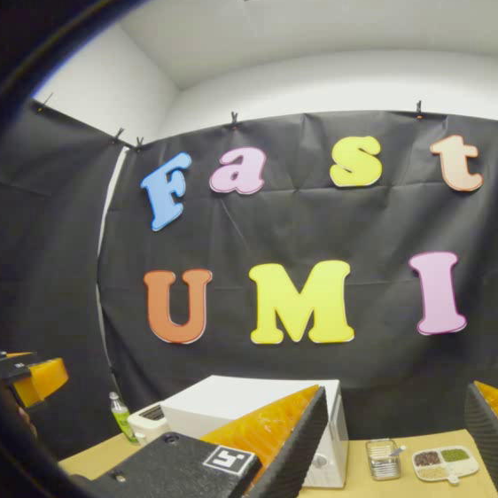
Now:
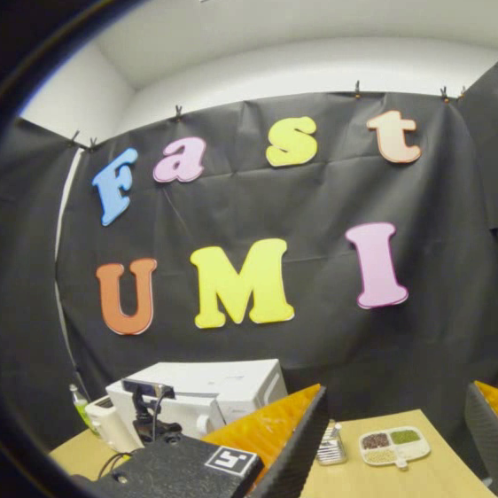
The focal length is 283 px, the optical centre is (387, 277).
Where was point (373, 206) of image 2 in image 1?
[436, 233]
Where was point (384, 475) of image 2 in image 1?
[436, 490]
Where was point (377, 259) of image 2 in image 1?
[439, 287]
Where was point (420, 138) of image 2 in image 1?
[482, 166]
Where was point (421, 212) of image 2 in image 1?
[481, 242]
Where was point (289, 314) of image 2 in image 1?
[349, 335]
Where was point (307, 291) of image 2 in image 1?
[368, 314]
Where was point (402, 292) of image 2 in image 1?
[461, 321]
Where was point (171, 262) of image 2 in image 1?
[228, 276]
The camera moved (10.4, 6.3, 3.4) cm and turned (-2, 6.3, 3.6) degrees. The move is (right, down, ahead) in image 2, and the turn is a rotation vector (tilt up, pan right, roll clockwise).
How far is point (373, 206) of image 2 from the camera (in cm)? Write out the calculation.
In image 1: (436, 233)
Lens distortion: too large to triangulate
Depth by eye ≈ 95.3 cm
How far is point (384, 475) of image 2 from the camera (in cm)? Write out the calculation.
In image 1: (436, 490)
Lens distortion: too large to triangulate
Depth by eye ≈ 47.8 cm
